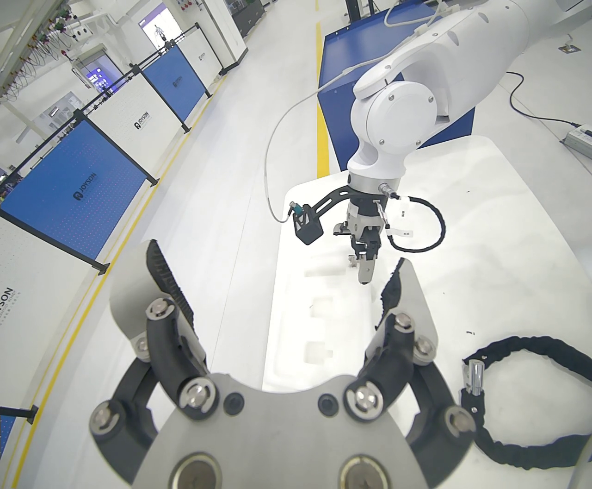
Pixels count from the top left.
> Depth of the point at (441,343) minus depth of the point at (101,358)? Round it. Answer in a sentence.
I'd say -1.3 m.
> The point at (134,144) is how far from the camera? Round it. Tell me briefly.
About 3.1 m.
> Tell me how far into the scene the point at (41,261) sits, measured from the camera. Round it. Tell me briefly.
Close to 2.0 m.
